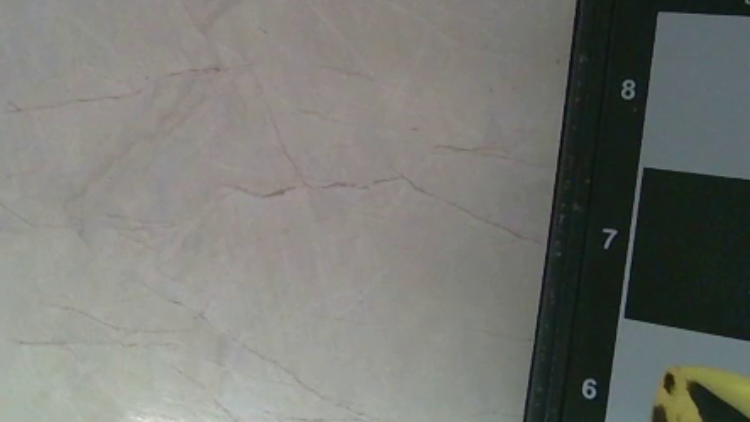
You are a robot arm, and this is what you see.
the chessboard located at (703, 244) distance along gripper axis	7.1 cm
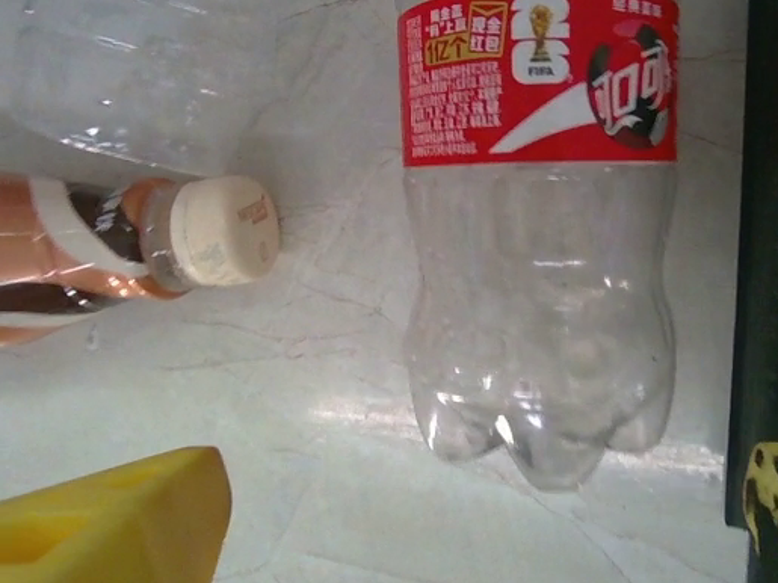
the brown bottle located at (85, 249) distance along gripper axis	8.1 cm
